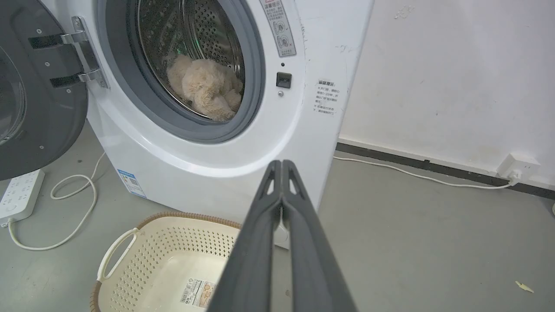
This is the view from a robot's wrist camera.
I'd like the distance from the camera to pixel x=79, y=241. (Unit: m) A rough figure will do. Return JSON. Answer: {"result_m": 0.60}
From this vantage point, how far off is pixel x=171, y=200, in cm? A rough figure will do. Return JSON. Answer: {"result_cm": 63}
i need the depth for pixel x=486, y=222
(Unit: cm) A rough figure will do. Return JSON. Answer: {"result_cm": 69}
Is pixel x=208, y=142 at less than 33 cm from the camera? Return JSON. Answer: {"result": false}
